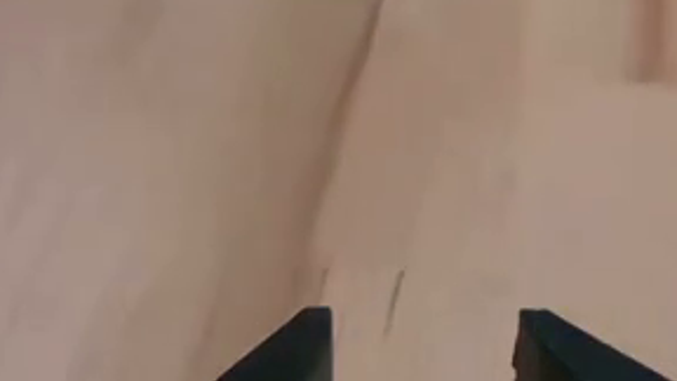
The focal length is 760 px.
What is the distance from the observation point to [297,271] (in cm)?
17.6

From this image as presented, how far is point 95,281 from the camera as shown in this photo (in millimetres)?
180

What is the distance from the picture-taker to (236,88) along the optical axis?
8.28 inches

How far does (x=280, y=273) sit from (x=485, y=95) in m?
0.072

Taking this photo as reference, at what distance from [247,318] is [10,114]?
0.316ft

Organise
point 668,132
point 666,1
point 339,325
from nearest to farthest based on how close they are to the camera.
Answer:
point 339,325, point 668,132, point 666,1

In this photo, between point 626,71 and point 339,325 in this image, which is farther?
point 626,71

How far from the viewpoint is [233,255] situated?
180 mm

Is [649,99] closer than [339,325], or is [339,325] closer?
[339,325]

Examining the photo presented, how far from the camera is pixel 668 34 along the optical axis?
0.206 meters

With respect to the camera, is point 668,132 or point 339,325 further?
point 668,132

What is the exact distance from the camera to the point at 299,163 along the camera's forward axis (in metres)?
0.193

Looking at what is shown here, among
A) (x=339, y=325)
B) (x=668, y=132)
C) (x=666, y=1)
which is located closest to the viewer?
(x=339, y=325)

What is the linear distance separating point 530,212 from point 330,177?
4.9cm

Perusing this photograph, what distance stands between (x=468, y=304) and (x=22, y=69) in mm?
145

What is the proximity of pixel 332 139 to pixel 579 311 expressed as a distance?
0.244 ft

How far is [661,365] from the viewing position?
154 millimetres

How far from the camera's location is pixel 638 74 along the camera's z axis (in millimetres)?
199

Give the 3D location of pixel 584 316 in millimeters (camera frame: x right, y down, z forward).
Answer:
(53, 27, 162)

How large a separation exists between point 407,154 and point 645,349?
0.072 metres

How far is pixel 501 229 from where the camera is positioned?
0.176 m

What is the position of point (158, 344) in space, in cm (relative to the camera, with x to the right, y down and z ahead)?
(-3.9, 3.4, 16.9)

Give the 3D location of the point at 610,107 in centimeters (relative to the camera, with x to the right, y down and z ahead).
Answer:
(7.0, -2.1, 19.4)
